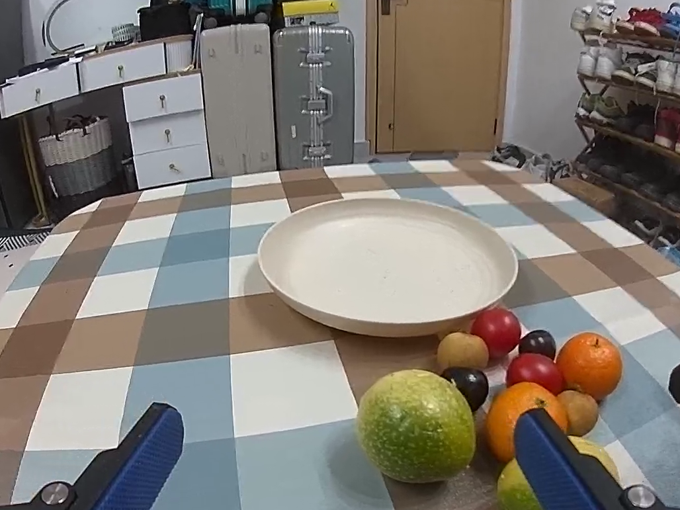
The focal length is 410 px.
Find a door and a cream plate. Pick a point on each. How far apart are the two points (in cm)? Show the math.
Door: pixel (440, 10), depth ≈ 213.0 cm
Cream plate: pixel (388, 270), depth ≈ 37.6 cm
Offset in the image plane ≈ 189.6 cm
Depth offset = 213.0 − 37.6 = 175.4 cm
Distance = √(offset in the image plane² + depth offset²) = √(189.6² + 175.4²) = 258.3 cm
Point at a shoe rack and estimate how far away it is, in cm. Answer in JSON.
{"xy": [649, 109], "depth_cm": 138.9}
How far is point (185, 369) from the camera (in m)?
0.27
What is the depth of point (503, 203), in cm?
54.5
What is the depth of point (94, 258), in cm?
41.3
